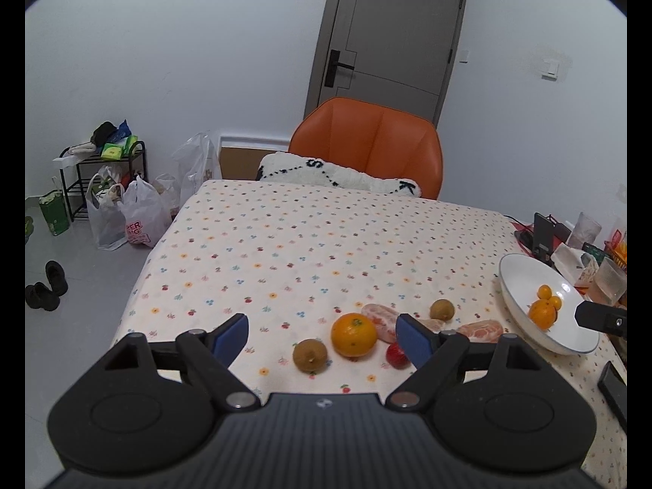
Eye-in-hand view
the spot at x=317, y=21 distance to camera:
119.0 centimetres
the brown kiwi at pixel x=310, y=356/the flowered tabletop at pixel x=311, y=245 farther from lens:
the flowered tabletop
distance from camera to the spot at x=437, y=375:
7.0 centimetres
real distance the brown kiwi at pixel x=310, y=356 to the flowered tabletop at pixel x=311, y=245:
18.0 centimetres
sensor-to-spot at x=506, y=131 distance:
107.3 centimetres
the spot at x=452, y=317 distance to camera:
27.6 centimetres
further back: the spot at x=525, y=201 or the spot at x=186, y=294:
the spot at x=525, y=201
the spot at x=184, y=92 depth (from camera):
130.2 centimetres
